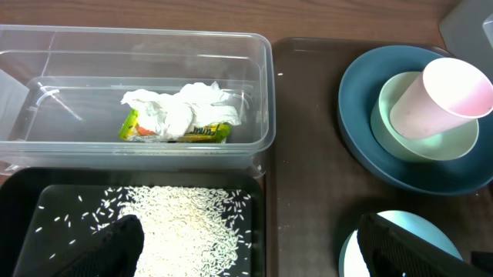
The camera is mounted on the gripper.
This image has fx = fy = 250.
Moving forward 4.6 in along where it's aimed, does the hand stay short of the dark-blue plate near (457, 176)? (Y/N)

Y

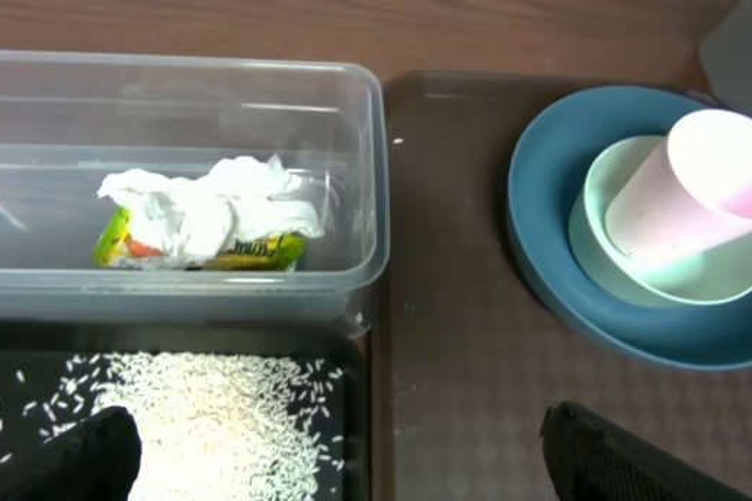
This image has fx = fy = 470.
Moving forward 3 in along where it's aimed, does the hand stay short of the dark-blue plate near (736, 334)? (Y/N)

Y

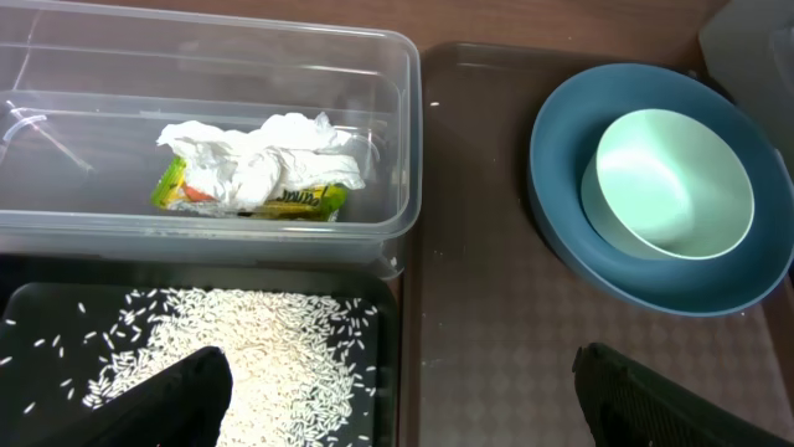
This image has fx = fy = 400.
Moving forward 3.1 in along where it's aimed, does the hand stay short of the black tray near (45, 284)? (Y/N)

Y

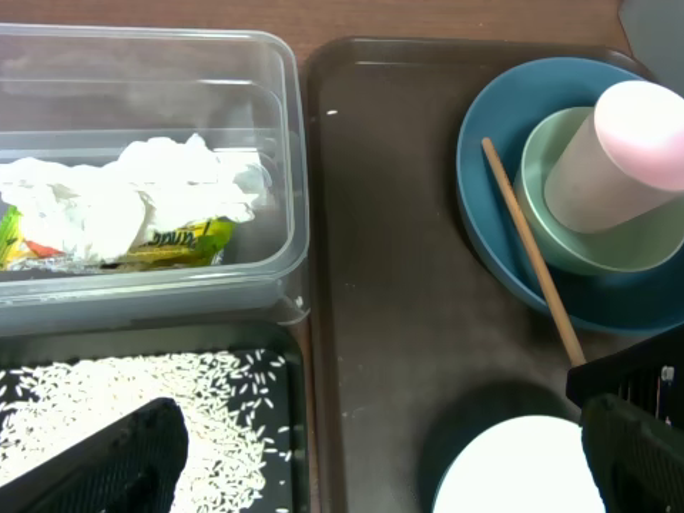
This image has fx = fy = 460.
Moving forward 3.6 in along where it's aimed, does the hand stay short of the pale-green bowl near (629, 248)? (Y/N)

Y

